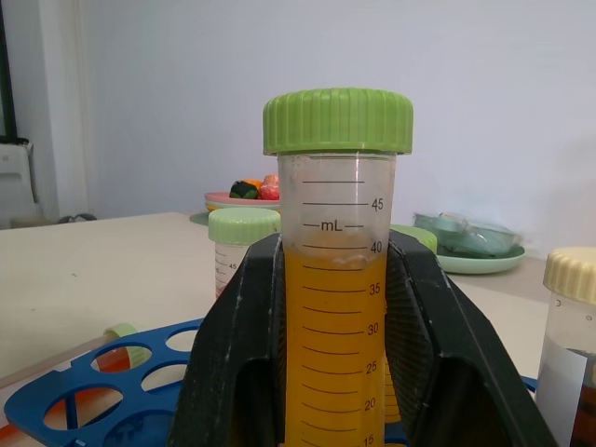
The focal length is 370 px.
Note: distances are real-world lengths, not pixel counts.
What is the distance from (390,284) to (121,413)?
0.094 m

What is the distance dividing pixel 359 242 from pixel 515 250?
20.53 inches

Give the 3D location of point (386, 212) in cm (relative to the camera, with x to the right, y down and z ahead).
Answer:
(2.1, -0.2, 8.2)

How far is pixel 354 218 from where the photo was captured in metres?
0.078

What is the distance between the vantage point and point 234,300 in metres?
0.067

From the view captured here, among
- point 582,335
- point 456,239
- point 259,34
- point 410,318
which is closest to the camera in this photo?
point 410,318

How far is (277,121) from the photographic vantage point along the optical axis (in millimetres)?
77

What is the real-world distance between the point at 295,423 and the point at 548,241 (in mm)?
610

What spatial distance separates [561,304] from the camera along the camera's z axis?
0.126 metres

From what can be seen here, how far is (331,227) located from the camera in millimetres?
78

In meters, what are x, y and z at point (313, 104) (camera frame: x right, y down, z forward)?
(0.004, -0.023, 0.072)

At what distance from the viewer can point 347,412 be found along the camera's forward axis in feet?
0.282

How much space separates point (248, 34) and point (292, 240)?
2.791 feet

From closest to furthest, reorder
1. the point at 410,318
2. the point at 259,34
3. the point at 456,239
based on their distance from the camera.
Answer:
the point at 410,318
the point at 456,239
the point at 259,34

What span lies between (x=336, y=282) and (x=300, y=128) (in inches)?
1.31

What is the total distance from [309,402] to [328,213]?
4.6 centimetres

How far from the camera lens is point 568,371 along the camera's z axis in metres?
0.125

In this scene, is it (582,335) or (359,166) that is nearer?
(359,166)

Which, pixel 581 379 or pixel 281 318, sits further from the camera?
pixel 581 379

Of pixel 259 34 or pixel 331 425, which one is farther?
pixel 259 34

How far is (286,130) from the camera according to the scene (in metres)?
0.076

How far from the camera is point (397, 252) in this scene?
0.264 feet

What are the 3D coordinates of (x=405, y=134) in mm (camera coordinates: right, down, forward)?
(24, -18, 78)
